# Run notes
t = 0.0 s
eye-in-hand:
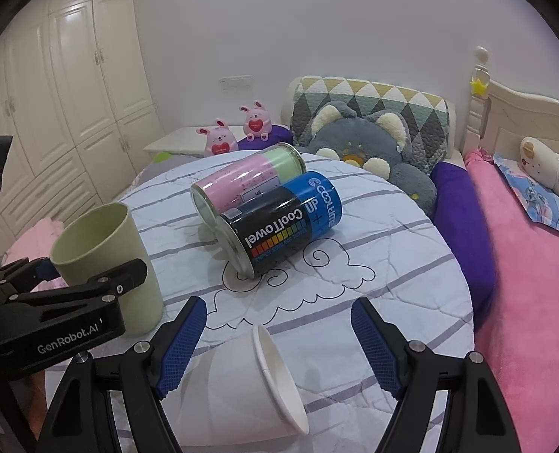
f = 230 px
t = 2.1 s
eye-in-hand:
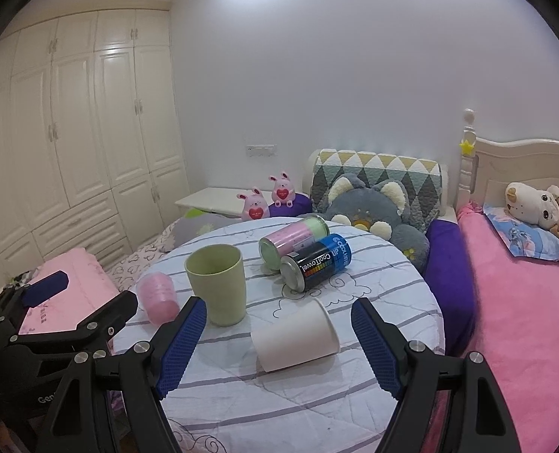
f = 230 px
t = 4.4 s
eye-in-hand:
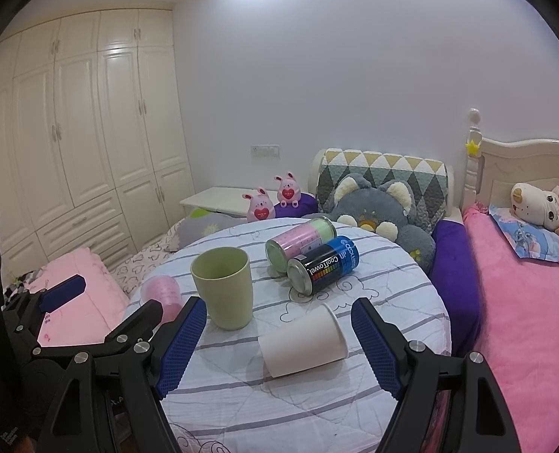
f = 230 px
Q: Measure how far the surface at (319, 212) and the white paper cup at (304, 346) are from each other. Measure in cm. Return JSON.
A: {"answer_cm": 100.7}
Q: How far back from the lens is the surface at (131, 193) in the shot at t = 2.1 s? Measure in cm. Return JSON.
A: {"answer_cm": 167.1}
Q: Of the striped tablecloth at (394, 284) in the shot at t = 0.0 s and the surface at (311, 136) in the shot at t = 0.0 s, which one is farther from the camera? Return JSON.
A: {"answer": "surface at (311, 136) in the shot at t = 0.0 s"}
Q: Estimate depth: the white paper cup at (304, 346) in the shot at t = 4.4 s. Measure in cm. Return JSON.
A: {"answer_cm": 21.3}
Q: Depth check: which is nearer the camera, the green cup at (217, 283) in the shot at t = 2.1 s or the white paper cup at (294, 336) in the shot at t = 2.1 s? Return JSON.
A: {"answer": "white paper cup"}
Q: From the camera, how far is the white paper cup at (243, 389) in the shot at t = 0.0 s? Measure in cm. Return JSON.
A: {"answer_cm": 8.3}
